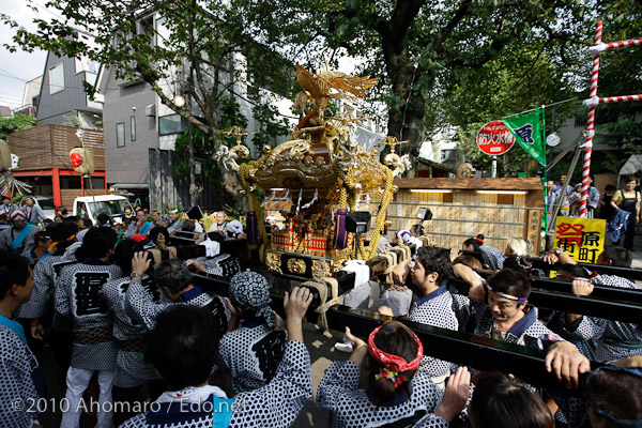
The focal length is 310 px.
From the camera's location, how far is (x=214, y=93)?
11.3 metres

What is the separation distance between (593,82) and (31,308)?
662cm

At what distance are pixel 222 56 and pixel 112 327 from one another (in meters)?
10.6

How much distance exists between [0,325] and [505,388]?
2.68 m

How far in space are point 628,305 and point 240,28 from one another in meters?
12.1

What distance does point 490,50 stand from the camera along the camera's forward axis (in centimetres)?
874

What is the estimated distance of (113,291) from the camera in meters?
2.53

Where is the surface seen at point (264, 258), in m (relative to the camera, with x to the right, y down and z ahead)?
(-0.81, 0.64, 4.42)

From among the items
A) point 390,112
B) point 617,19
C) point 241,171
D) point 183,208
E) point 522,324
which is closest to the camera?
point 522,324

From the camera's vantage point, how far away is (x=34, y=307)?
3135mm

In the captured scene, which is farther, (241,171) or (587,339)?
(241,171)

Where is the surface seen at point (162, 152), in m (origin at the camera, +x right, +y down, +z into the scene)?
(-7.51, -2.91, 14.48)

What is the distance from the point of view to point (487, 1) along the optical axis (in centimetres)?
716

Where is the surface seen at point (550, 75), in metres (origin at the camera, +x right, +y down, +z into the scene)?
(10.87, -6.56, 14.51)

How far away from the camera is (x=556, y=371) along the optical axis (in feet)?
4.55

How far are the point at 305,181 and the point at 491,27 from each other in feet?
29.3

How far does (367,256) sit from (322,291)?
214cm

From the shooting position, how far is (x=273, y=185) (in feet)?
14.0

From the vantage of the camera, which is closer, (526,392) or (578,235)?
(526,392)

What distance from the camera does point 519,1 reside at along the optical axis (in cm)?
816

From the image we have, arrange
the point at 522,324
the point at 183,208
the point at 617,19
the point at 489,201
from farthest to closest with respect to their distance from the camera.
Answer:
the point at 183,208 > the point at 489,201 > the point at 617,19 > the point at 522,324

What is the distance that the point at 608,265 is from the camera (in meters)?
3.54
